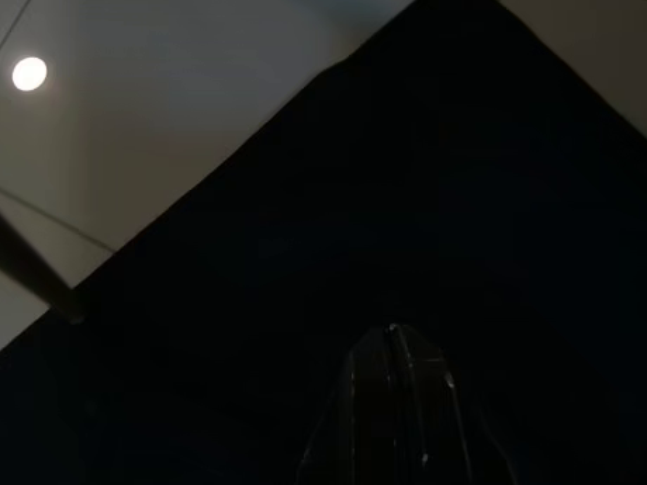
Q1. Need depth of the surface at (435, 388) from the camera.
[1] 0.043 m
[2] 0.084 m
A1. 2

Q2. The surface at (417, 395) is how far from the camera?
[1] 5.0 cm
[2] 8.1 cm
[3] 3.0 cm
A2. 2

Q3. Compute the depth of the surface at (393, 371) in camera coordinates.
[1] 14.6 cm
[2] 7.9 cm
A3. 2

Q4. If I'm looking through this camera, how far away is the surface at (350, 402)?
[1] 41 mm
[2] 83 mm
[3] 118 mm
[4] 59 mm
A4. 2

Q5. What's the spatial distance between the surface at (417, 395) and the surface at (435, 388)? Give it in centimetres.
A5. 0.5 cm

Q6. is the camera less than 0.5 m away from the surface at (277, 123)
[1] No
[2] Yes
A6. 1

